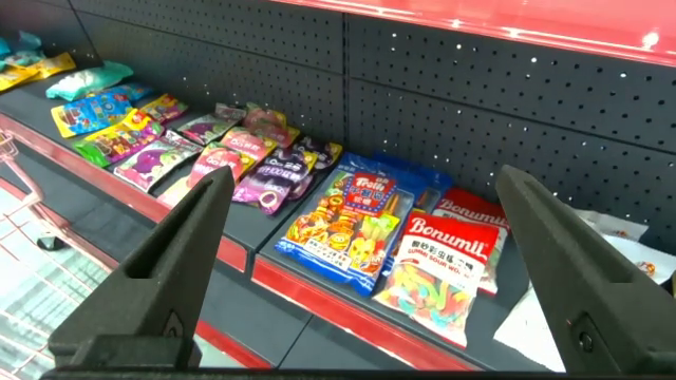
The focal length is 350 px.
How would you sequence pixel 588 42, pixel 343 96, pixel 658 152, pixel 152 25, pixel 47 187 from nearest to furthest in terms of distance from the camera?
1. pixel 588 42
2. pixel 658 152
3. pixel 343 96
4. pixel 152 25
5. pixel 47 187

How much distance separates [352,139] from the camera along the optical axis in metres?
0.718

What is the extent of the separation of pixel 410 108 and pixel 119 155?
0.606m

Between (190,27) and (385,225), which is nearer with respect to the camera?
(385,225)

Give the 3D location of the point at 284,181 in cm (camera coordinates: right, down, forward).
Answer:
(-10.0, -1.6, 63.7)

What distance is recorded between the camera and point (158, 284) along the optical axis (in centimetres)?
7.6

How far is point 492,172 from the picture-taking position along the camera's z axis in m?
0.598

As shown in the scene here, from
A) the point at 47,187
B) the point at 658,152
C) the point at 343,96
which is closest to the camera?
the point at 658,152

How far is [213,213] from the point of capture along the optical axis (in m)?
0.108

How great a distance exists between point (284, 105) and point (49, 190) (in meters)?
1.027

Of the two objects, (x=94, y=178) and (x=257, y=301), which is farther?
(x=257, y=301)

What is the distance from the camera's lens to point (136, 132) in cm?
79.2

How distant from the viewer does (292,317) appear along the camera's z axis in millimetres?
890

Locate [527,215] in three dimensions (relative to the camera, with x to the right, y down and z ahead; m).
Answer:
(0.057, 0.008, 0.106)

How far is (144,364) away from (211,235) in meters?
0.049

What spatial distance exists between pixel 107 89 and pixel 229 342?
762 mm

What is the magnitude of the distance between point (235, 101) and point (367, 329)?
2.015 feet

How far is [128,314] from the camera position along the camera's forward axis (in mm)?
69

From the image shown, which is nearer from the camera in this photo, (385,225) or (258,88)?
(385,225)

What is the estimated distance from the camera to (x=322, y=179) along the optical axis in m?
0.670

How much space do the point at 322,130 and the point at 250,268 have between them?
333mm

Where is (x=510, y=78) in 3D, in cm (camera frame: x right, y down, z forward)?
(24.4, -15.8, 49.4)

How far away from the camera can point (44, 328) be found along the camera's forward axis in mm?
988
